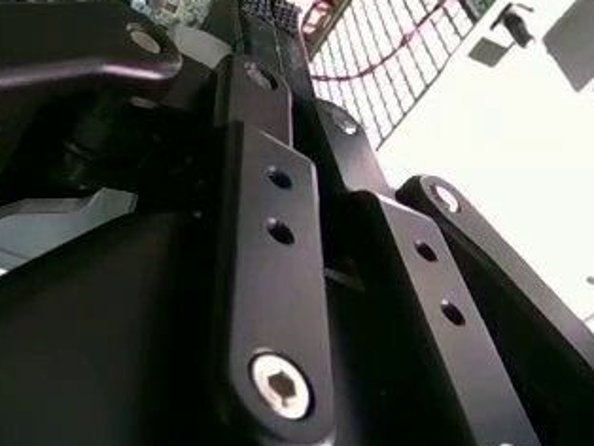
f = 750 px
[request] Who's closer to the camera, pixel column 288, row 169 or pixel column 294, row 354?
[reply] pixel column 294, row 354
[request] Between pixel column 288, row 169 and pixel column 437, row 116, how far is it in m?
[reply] 0.129
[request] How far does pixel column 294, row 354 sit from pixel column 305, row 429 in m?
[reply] 0.008
